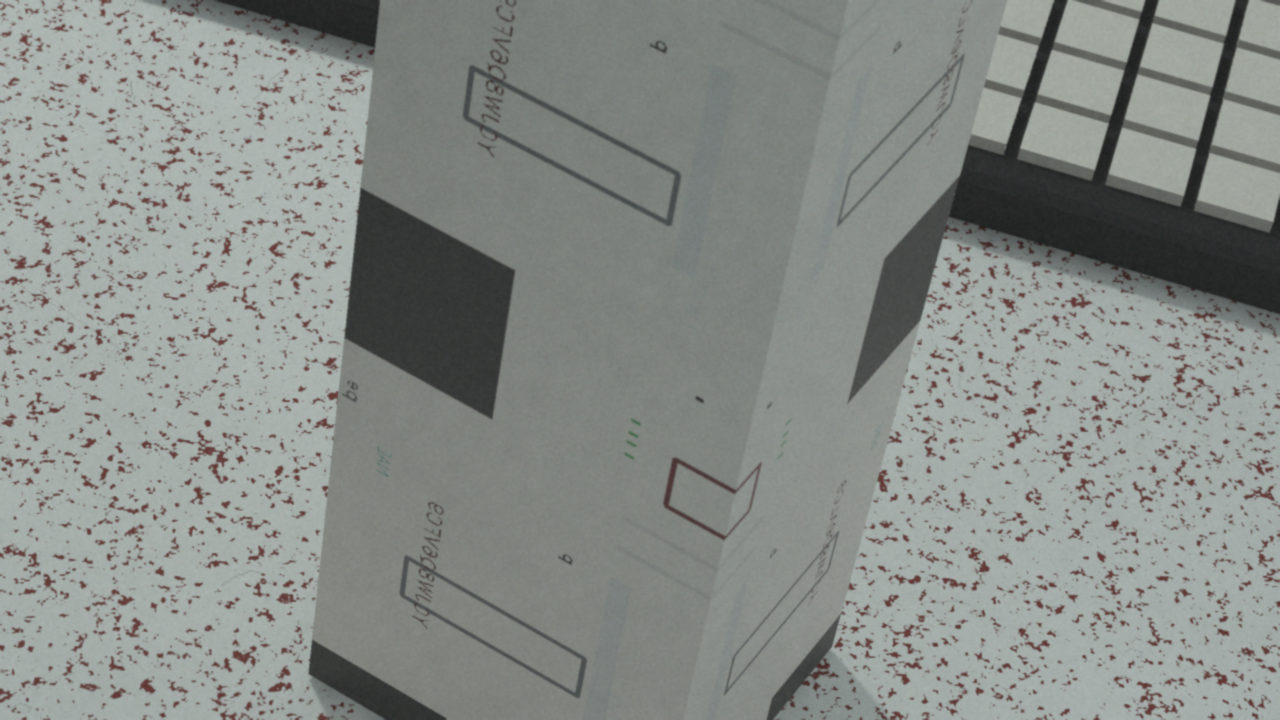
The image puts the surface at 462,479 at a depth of 55.0 centimeters.
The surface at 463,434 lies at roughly 54.3 centimeters from the camera.
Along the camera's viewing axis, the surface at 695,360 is 50.4 centimeters out.
